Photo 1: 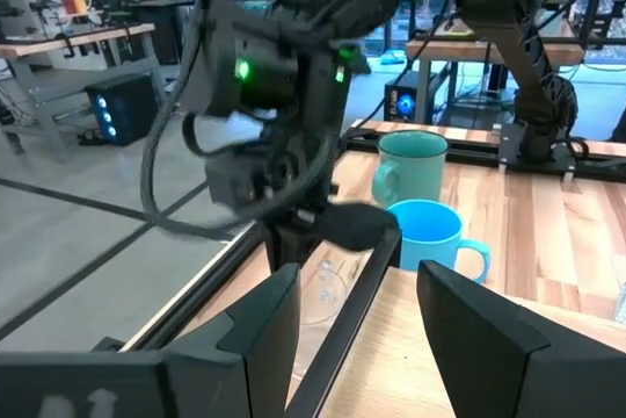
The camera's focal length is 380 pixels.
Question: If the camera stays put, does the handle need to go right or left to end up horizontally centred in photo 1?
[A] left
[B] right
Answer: [A]

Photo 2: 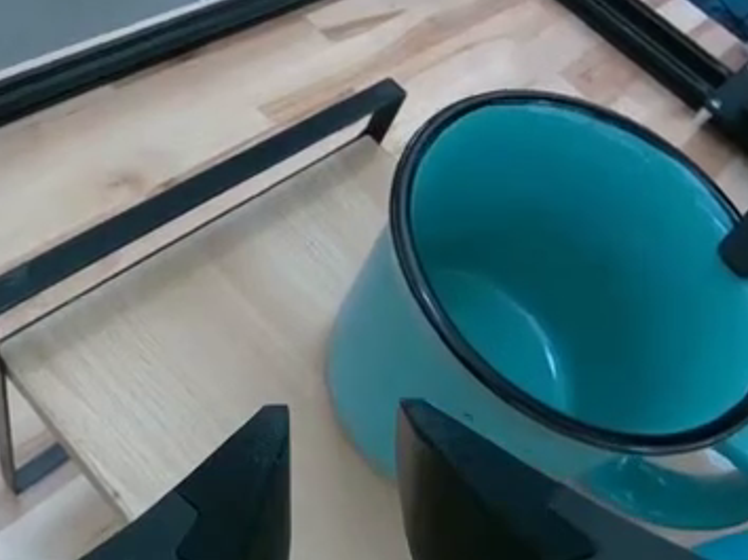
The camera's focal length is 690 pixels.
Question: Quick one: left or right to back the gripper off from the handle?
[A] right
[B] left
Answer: [B]

